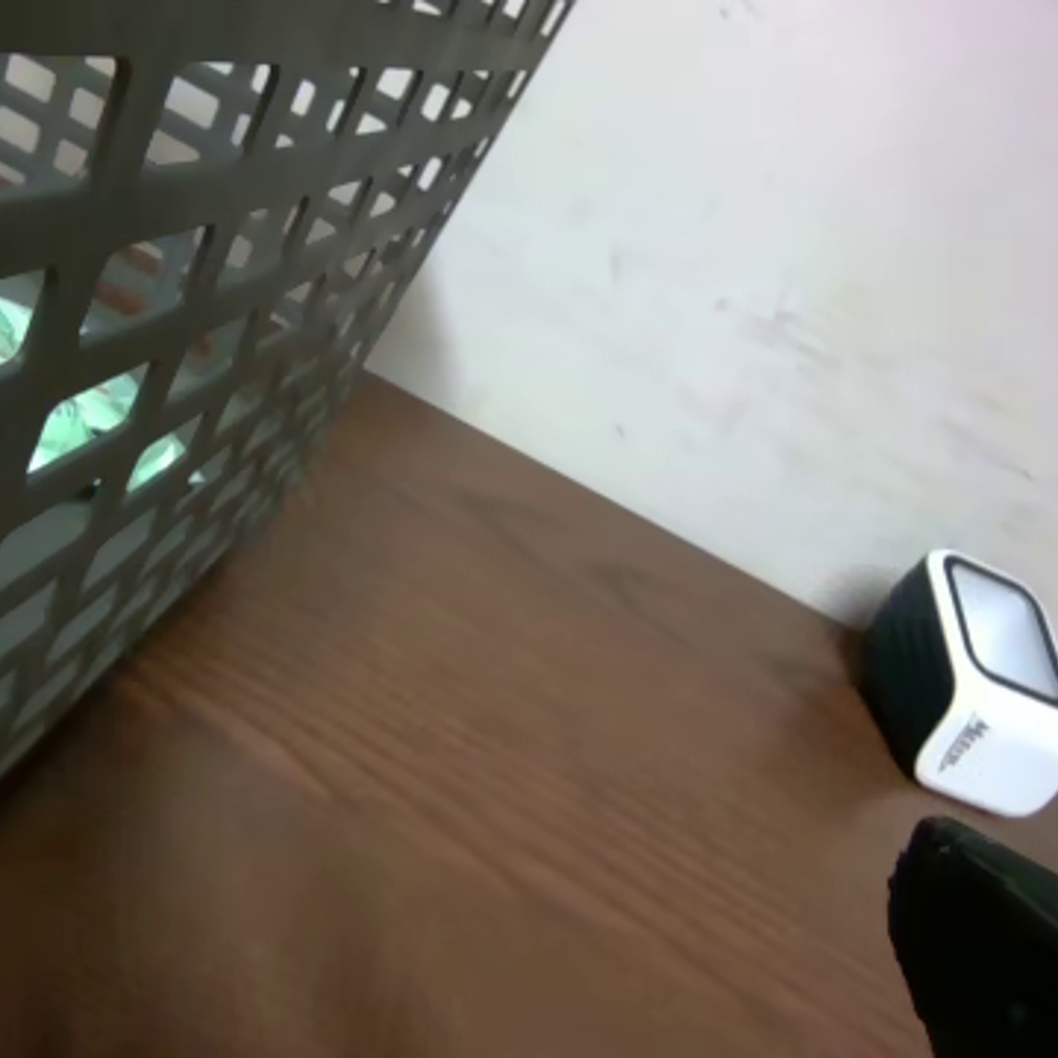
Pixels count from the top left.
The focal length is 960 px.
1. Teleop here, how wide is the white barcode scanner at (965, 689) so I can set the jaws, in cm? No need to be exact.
about 10 cm
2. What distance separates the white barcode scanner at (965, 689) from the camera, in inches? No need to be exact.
about 19 in
